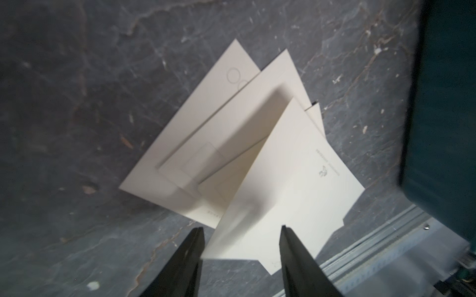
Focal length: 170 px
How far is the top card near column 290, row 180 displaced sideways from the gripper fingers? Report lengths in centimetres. 3.5cm to the right or so.
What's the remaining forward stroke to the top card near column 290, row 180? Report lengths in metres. That'd be 0.030m.
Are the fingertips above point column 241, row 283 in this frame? Yes.
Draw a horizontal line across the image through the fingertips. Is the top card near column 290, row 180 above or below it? The top card near column 290, row 180 appears above the fingertips in the image.
